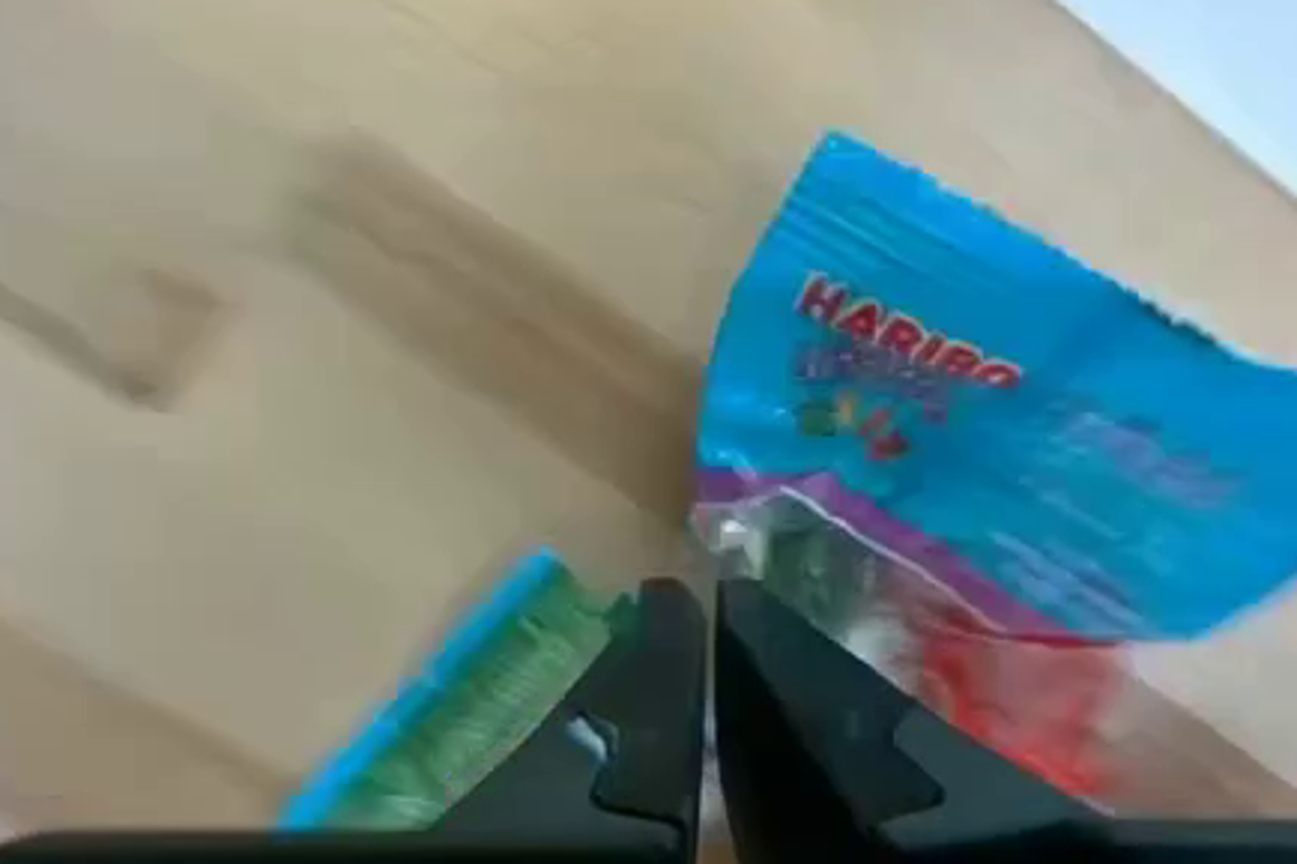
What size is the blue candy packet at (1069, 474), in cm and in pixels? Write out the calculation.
Physical size ≈ 7.6 cm
Endpoints: (728, 317), (1292, 577)
Size in the image = sqrt((1292 - 728)^2 + (577 - 317)^2) = 621 px
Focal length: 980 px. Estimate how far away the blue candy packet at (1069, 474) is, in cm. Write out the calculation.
Distance from the camera = focal length * physical size / size in the image = 980 * 7.6 / 621 = 12.0 cm
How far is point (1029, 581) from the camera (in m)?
0.122
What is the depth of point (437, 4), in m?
0.116
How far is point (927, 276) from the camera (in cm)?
10.6
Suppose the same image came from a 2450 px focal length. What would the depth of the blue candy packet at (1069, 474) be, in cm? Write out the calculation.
Distance from the camera = focal length * physical size / size in the image = 2450 * 7.6 / 621 = 30.0 cm
